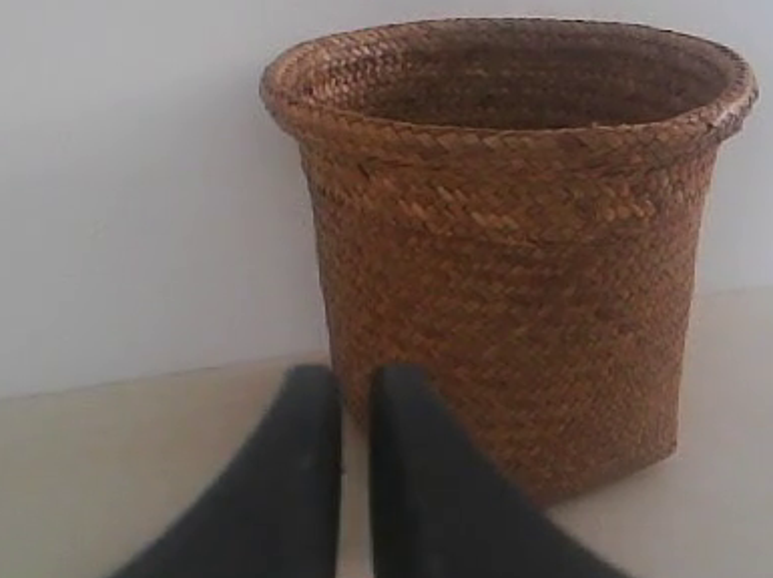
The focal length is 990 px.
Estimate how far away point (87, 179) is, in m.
0.614
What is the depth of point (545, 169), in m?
0.427
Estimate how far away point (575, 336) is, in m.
0.488
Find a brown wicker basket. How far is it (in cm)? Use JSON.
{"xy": [508, 171], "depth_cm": 43.0}
